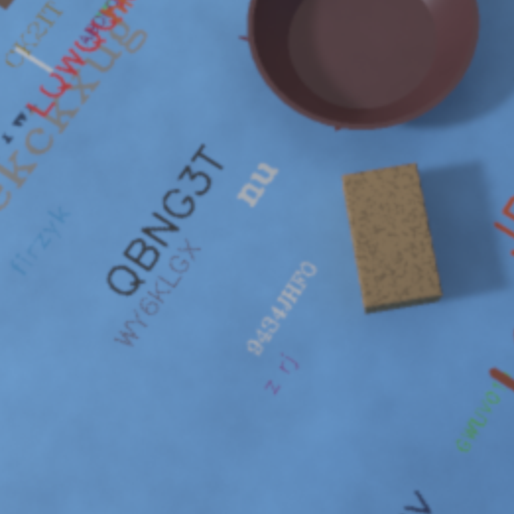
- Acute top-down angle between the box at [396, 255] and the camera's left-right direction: 82 degrees
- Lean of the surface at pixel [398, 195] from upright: 90 degrees
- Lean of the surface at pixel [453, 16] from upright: 41 degrees
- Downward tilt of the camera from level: 76 degrees
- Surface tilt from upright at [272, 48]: 41 degrees
